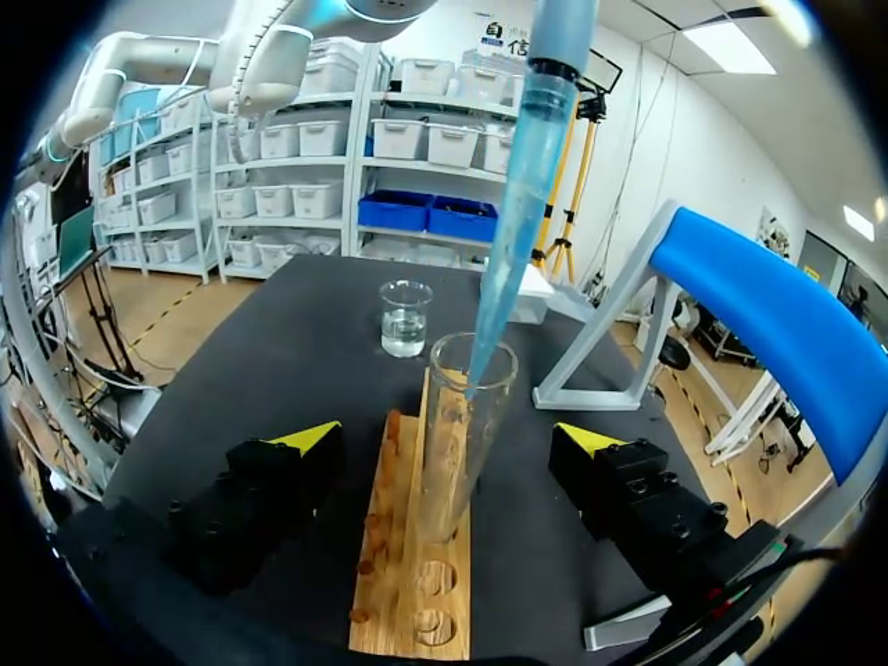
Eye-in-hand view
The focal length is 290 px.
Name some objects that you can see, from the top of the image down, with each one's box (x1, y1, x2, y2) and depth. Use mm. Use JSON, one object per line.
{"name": "white storage bin", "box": [458, 65, 509, 104], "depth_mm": 1245}
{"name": "white storage bin", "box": [372, 119, 425, 160], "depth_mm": 1373}
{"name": "white storage bin", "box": [298, 121, 348, 157], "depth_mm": 1407}
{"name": "white storage bin", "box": [427, 123, 480, 168], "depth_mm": 1379}
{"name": "white storage bin", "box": [261, 125, 300, 160], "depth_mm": 1392}
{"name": "white storage bin", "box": [483, 132, 513, 173], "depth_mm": 1389}
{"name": "white metal shelf", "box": [362, 157, 506, 183], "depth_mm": 1506}
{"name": "white storage bin", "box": [291, 182, 343, 219], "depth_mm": 1598}
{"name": "white storage bin", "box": [254, 185, 294, 218], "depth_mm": 1587}
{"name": "white storage bin", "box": [216, 187, 257, 219], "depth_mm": 1538}
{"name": "blue plastic bin", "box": [358, 190, 434, 232], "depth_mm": 1588}
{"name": "blue plastic bin", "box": [427, 197, 498, 241], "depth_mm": 1621}
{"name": "white storage bin", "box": [228, 239, 259, 268], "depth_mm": 1818}
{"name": "glass beaker", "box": [379, 280, 433, 358], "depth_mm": 370}

